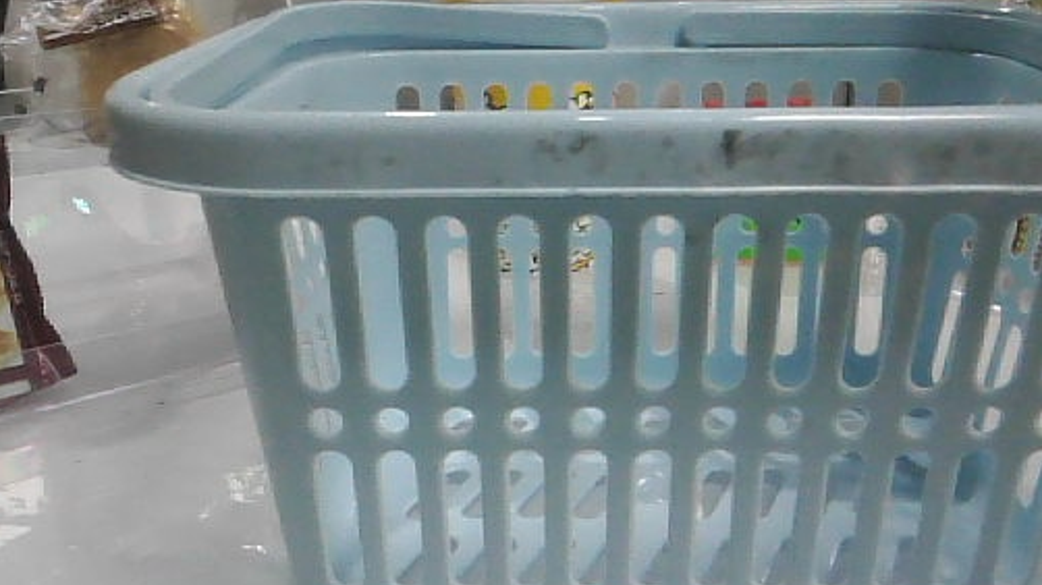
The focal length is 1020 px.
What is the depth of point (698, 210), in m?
0.266
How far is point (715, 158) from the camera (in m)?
0.239
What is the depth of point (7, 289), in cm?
48.0
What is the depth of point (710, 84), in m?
0.444
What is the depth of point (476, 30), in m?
0.442
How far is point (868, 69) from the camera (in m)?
0.443
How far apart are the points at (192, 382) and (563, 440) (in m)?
0.296
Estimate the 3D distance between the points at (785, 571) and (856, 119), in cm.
15.0
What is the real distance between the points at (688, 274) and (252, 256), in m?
0.118
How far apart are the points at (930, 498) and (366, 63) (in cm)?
29.1
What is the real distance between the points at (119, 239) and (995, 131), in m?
0.656
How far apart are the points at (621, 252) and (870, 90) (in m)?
0.226
